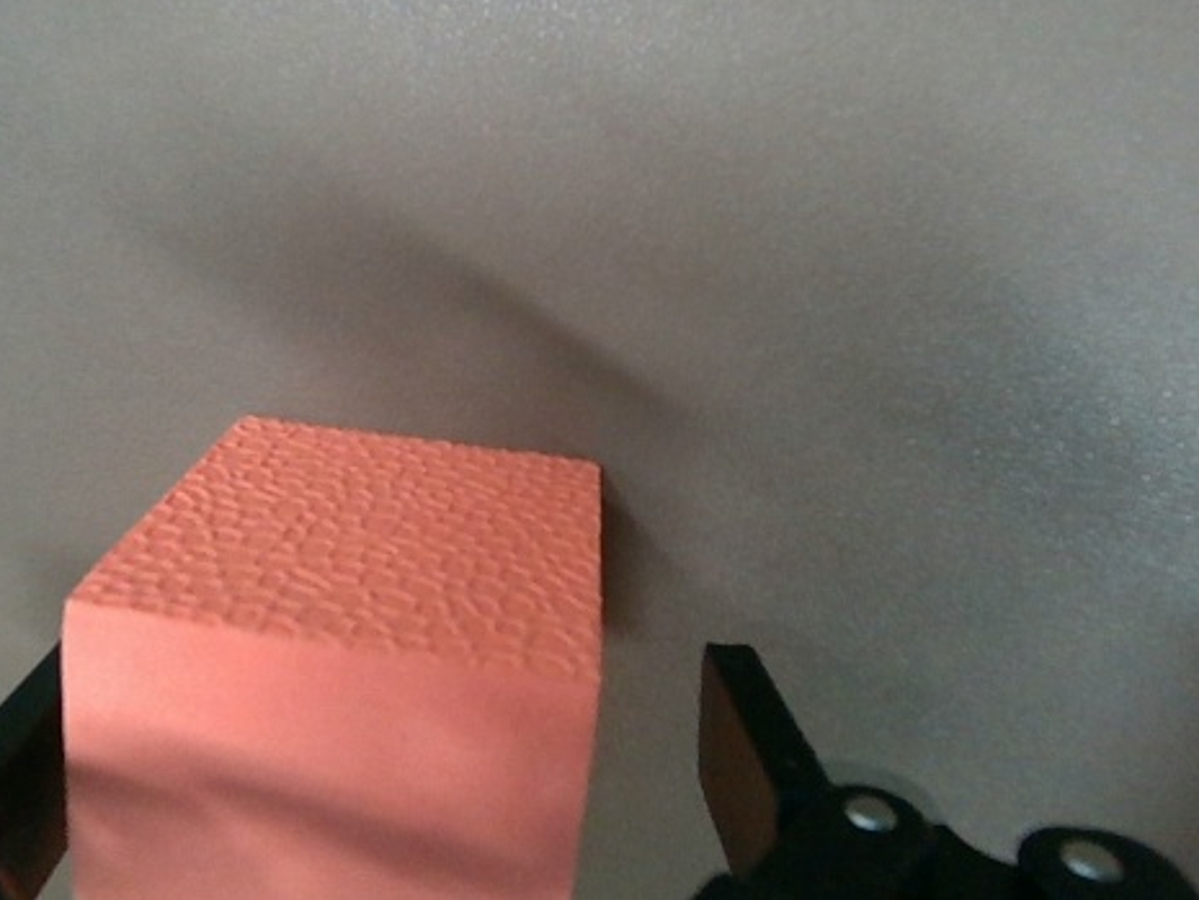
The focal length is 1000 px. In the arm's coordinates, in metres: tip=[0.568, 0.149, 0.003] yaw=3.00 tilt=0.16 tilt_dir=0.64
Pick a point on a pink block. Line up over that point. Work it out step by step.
Pink block: at (336, 653)
Spot straight below the gripper: (409, 693)
Error right in the image ~ 0.001 m
Error up in the image ~ 0.035 m
Image right, in the arm's axes = (cos(yaw), sin(yaw)) = (cos(3.00), sin(3.00)) = (-0.990, 0.141)
Image up, in the arm's axes = (-sin(yaw), cos(yaw)) = (-0.141, -0.990)
Move = error right * image right + error up * image up = 0.001 * (-0.990, 0.141) + 0.035 * (-0.141, -0.990) = (-0.006, -0.035) m
Goal = tip + move = (0.568, 0.149) + (-0.006, -0.035) = (0.562, 0.114) m
Length of the move = sqrt((-0.006)**2 + (-0.035)**2) = 0.036 m
Lined up already (within 0.02 m)? 0.036 >= 0.02, so no
